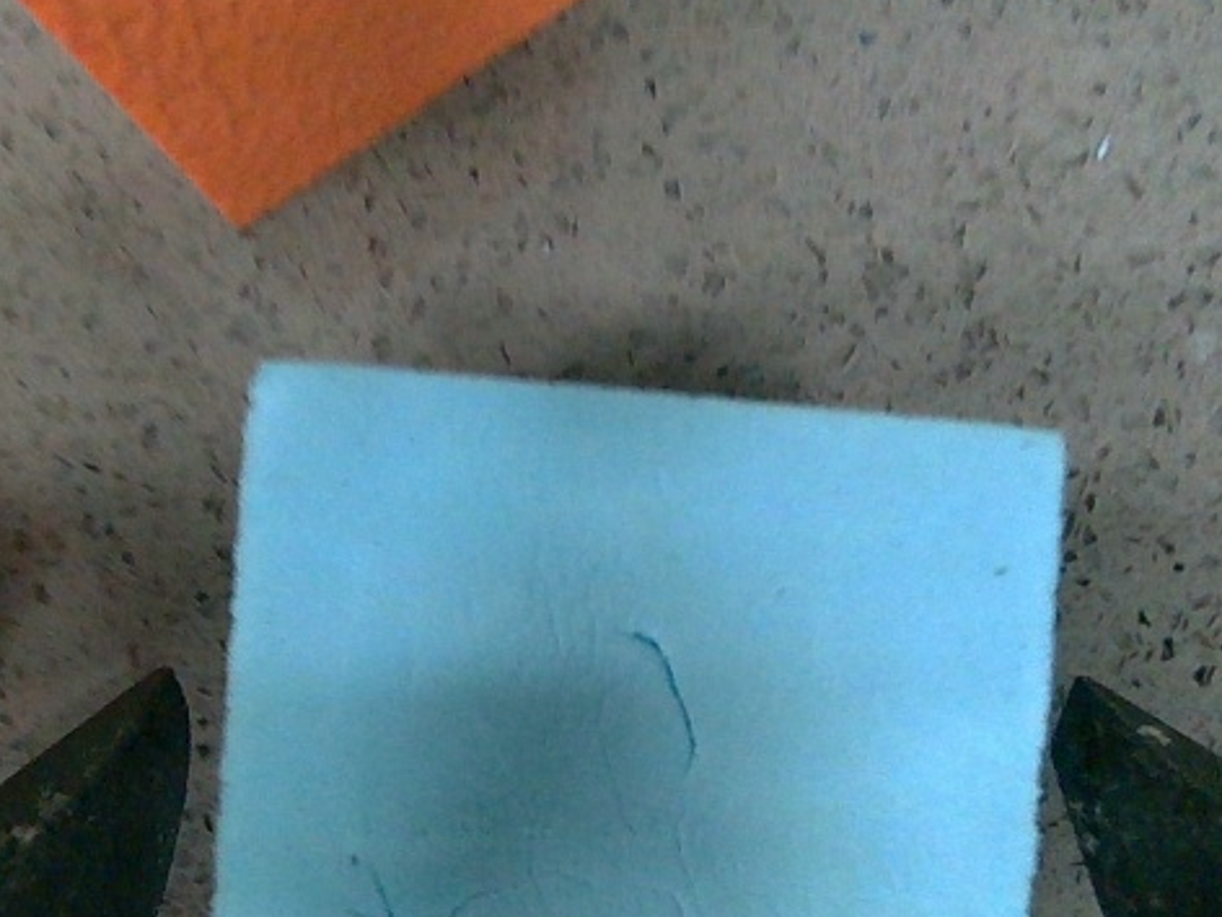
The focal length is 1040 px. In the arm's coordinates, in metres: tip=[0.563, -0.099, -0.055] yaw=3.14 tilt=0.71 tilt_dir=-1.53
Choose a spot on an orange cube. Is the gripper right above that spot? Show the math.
Orange cube: pixel (267, 29)
Going straight down, the gripper lands at: (621, 712)
Gap right in the picture ~ -0.034 m
Gap up in the picture ~ 0.062 m
Picture right, in the arm's axes = (cos(yaw), sin(yaw)) = (cos(3.14), sin(3.14)) = (-1.000, 0.002)
Picture up, in the arm's axes = (-sin(yaw), cos(yaw)) = (-0.002, -1.000)
Move = gap right * picture right + gap up * picture up = -0.034 * (-1.000, 0.002) + 0.062 * (-0.002, -1.000) = (0.034, -0.062) m
New position = tip + move = (0.563, -0.099) + (0.034, -0.062) = (0.597, -0.161) m
Distance to move = sqrt(0.034**2 + (-0.062)**2) = 0.071 m
Lined up (within 0.02 m)? 0.071 >= 0.02, so no
